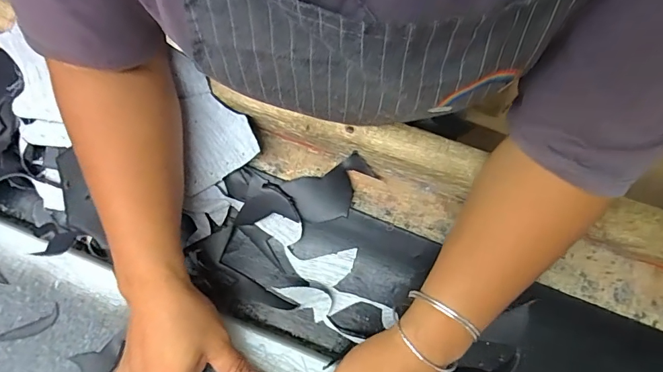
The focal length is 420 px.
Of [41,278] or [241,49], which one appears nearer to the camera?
[241,49]

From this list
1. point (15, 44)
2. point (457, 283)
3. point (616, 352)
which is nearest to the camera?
point (457, 283)

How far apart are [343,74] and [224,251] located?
0.247 meters

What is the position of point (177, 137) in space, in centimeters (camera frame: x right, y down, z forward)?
(-14.2, -4.4, 38.9)

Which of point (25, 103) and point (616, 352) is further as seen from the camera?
point (25, 103)

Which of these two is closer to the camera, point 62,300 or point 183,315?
point 183,315

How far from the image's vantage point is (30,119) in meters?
0.441

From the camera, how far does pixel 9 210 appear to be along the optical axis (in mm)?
450

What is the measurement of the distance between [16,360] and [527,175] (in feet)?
1.542

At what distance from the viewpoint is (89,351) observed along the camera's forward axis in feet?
1.256

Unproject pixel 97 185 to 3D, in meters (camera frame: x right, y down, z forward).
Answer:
(-0.196, 0.000, 0.353)

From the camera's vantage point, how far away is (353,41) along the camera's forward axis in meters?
0.217

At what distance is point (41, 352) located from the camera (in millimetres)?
385

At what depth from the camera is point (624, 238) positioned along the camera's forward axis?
38.1cm

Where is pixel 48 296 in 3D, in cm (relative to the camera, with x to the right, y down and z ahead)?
(-26.6, 10.4, 39.6)

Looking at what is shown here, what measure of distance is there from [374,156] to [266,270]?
16.0 cm

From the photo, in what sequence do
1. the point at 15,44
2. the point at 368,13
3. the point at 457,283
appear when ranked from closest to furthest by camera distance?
the point at 368,13
the point at 457,283
the point at 15,44

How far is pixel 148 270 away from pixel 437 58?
26.8 cm

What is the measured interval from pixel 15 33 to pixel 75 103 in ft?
0.579

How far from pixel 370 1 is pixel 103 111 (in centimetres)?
24.2

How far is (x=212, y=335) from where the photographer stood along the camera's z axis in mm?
343

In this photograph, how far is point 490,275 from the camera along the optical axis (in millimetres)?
313

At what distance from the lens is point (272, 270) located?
431 millimetres
